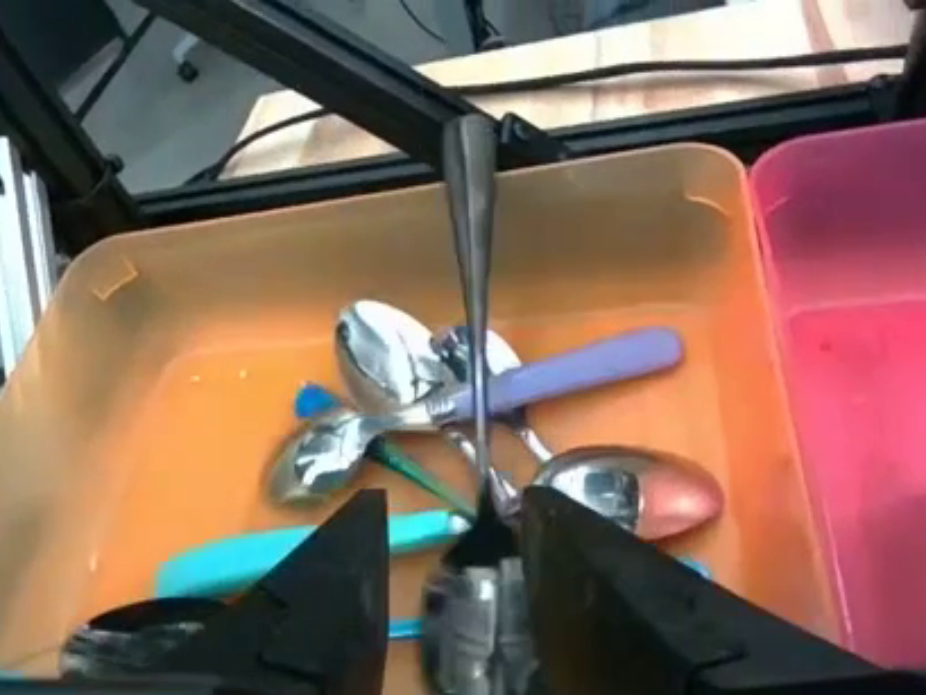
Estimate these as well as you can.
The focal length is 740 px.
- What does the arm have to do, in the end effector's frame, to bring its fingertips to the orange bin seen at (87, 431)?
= Left by 13.6 centimetres; down by 5.9 centimetres; forward by 17.8 centimetres.
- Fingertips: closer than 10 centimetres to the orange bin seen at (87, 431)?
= Nope.
